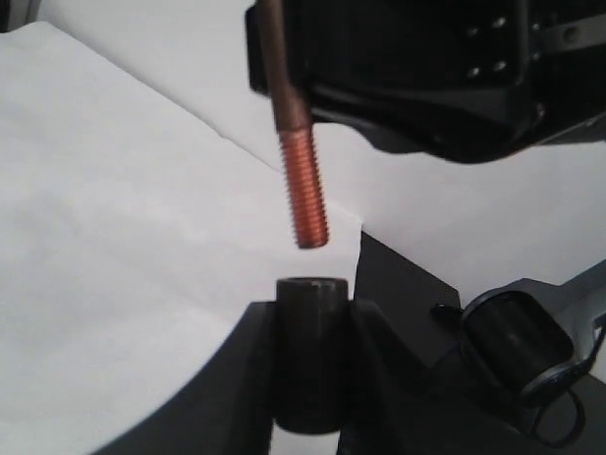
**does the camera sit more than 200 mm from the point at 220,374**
Nope.

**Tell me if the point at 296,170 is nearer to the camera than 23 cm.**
Yep.

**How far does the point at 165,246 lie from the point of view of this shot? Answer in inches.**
Around 19.8 in.

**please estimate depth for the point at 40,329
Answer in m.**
Around 0.374 m.

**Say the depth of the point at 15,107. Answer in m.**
Around 0.545 m.

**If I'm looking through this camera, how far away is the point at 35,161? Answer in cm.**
Around 49.7 cm.

